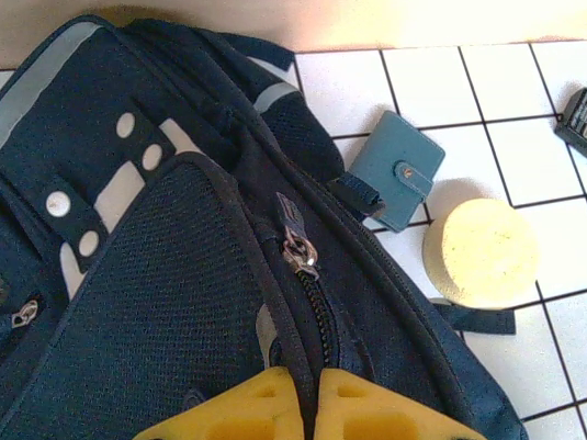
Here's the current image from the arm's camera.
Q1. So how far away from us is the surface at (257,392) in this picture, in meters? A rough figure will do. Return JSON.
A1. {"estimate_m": 0.08}

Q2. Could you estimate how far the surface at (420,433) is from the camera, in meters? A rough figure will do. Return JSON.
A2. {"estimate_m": 0.06}

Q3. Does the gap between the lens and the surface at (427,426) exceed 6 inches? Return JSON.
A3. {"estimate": false}

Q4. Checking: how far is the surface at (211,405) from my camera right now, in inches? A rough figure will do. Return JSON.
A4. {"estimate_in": 3}

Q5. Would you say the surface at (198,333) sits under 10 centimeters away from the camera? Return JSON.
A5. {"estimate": false}

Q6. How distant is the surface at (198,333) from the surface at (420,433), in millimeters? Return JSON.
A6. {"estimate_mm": 92}

